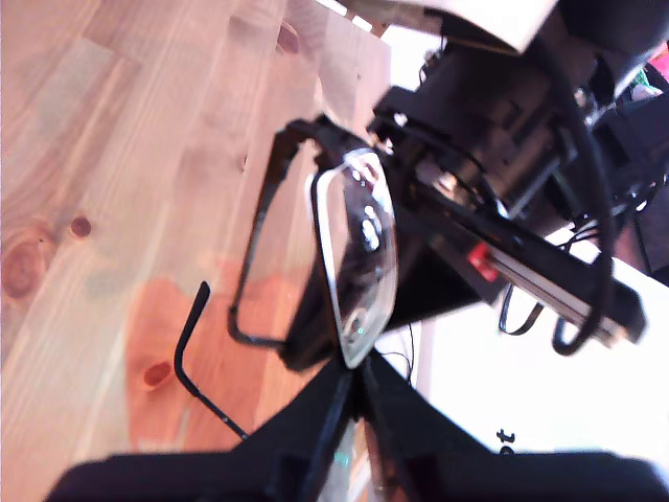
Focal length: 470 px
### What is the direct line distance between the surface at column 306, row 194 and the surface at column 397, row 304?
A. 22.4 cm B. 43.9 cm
A. 22.4 cm

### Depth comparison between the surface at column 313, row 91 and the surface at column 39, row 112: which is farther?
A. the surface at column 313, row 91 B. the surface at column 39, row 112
A. the surface at column 313, row 91

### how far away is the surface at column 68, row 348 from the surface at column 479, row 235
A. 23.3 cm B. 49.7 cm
A. 23.3 cm

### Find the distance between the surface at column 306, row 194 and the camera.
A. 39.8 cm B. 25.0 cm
A. 39.8 cm

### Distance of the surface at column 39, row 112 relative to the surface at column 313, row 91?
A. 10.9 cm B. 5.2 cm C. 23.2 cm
C. 23.2 cm

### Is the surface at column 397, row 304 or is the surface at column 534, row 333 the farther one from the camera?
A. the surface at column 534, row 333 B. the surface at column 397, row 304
A. the surface at column 534, row 333

